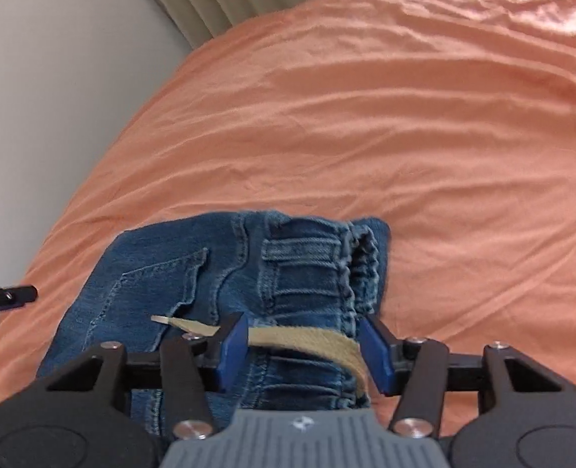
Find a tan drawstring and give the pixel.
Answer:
(309, 340)

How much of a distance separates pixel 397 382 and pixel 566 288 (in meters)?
0.14

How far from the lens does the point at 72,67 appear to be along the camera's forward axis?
1.12 m

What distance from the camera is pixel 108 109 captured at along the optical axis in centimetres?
127.2

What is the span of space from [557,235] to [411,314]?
0.10 m

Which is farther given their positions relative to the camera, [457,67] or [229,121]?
[229,121]

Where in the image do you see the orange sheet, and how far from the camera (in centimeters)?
(483, 145), 26.4 centimeters

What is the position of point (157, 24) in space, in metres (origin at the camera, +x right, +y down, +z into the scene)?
(-0.635, -0.994, 1.516)

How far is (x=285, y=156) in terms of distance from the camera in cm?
38.0

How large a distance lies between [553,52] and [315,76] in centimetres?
31.0

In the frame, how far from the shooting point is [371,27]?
537 mm

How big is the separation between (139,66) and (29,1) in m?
0.60

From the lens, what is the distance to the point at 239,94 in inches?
21.78

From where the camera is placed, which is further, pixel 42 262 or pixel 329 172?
pixel 42 262

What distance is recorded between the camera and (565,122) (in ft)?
0.79

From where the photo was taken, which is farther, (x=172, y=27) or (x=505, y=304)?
(x=172, y=27)

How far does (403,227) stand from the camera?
0.822 feet

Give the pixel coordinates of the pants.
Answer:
[228,275]

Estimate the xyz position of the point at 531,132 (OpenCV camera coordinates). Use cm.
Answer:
(19.8, -8.3, 25.1)

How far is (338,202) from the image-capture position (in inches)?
11.90
